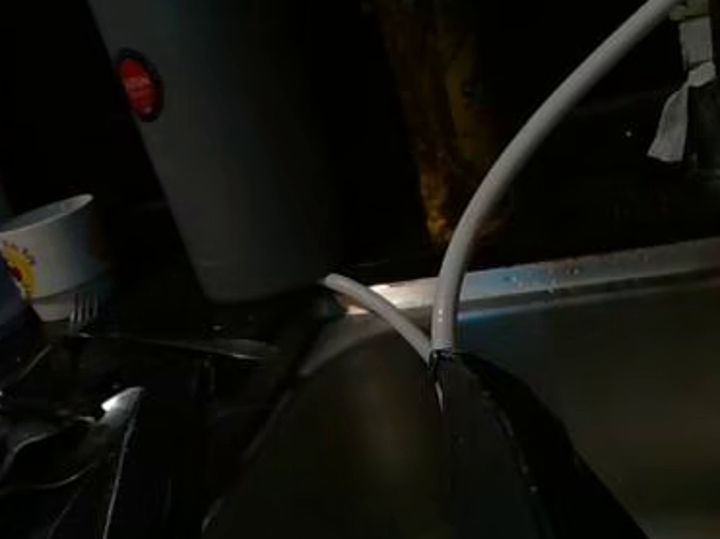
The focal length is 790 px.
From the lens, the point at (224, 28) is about 44.1 centimetres away.
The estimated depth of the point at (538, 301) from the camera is 46.8 centimetres.
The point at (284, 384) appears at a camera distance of 43.6 centimetres.
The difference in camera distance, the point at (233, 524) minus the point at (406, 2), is -9.8 centimetres.
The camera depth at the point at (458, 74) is 46.9 centimetres.
